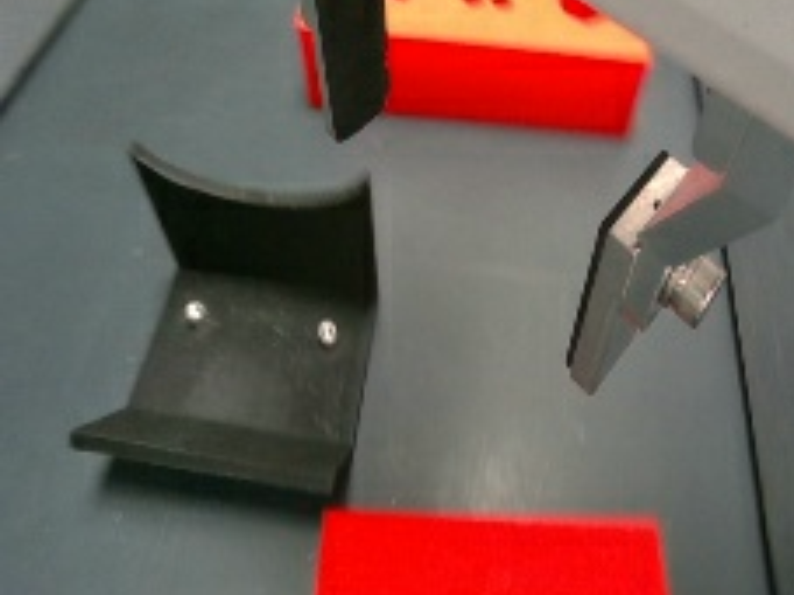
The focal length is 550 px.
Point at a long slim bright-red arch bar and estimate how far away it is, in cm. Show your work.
Position in the image: (407, 579)
Opposite edges: (320, 579), (666, 589)
Apparent size = sqrt((666 - 320)^2 + (589 - 579)^2) = 346 px
Physical size: about 14.8 cm
Distance = focal length * physical size / apparent size = 550 * 14.8 / 346 = 23.5 cm
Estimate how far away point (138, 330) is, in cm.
30.8
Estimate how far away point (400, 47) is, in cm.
35.7
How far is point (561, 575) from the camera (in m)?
0.234
